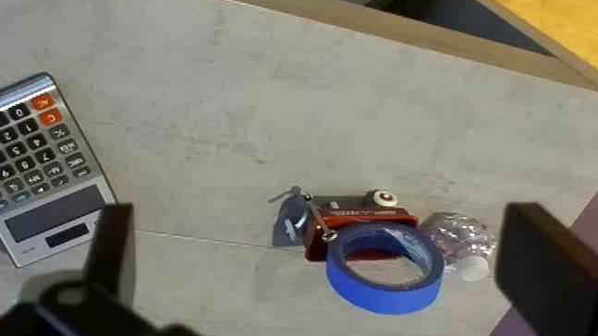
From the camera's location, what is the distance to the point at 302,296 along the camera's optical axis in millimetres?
691

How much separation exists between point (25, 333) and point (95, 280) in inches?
0.65

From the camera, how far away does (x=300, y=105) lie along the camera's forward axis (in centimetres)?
56.8

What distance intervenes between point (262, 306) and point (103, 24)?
33.6cm

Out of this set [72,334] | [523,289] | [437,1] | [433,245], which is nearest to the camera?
[72,334]

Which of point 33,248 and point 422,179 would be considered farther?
point 422,179

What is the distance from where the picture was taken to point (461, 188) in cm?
67.1

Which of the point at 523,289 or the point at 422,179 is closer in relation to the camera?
the point at 523,289

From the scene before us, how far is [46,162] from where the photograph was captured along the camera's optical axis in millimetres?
508

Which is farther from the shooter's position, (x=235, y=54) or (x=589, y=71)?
(x=589, y=71)

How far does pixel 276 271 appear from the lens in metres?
0.663

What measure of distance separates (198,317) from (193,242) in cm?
9.3

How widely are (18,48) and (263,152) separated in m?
0.222

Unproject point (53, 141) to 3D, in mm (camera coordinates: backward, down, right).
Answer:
(-500, -20, -189)

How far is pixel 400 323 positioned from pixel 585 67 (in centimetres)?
31.7

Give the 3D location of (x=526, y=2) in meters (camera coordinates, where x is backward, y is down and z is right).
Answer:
(-1.527, -0.353, 0.472)

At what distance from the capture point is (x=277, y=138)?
1.903 ft

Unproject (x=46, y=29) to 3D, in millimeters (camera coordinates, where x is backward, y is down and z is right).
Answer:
(-462, -100, -180)

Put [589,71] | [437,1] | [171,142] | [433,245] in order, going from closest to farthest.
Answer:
[171,142]
[433,245]
[589,71]
[437,1]

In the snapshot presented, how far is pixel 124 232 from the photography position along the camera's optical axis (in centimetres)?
13.7

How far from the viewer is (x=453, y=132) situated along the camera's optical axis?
0.629 metres

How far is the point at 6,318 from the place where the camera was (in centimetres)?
11.2

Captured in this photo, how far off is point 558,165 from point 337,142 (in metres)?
0.227
